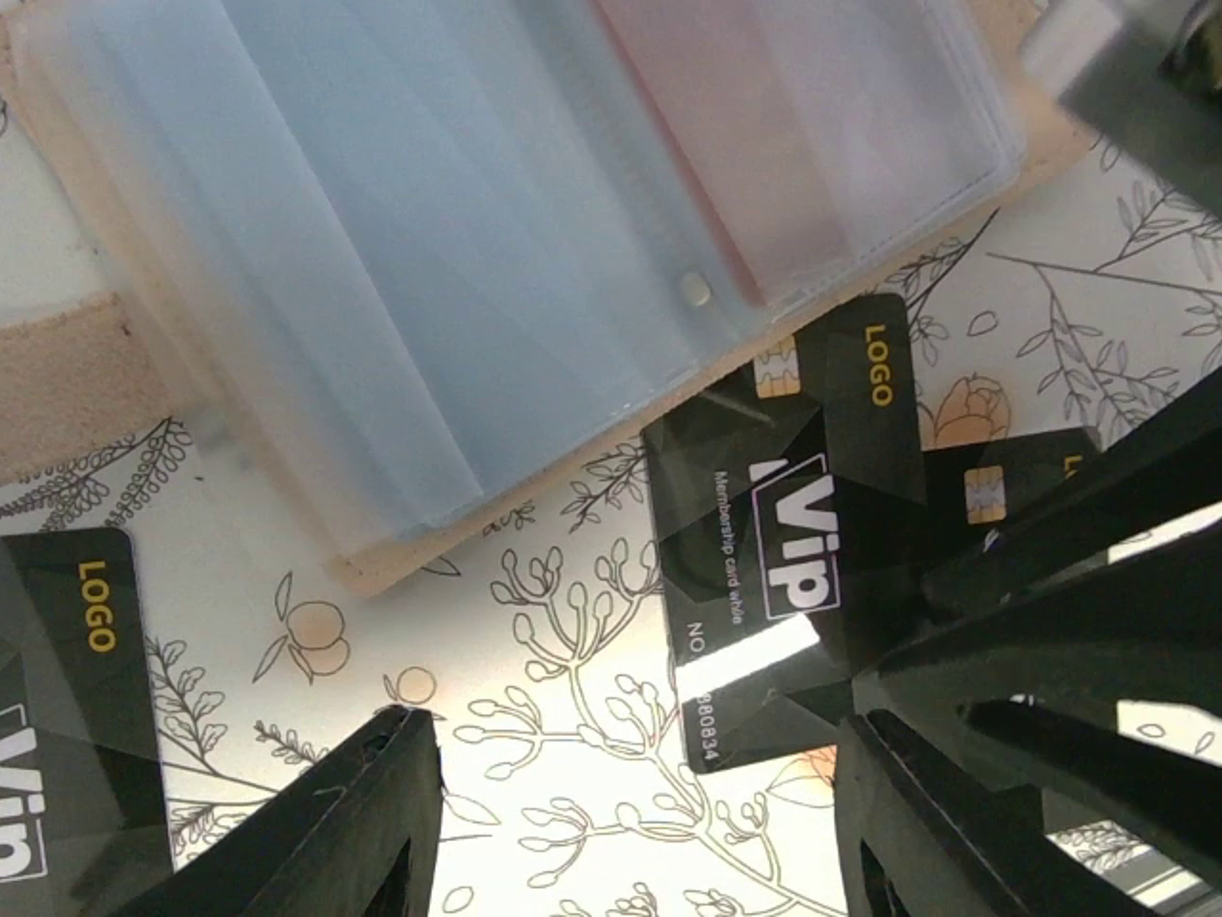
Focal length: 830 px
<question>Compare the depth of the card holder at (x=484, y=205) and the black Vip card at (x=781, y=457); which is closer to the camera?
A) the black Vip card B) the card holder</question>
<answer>B</answer>
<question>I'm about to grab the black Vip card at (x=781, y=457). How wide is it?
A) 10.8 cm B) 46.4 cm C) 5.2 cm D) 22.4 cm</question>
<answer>C</answer>
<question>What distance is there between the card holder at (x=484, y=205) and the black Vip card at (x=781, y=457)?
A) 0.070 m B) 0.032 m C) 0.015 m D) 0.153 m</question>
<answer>A</answer>
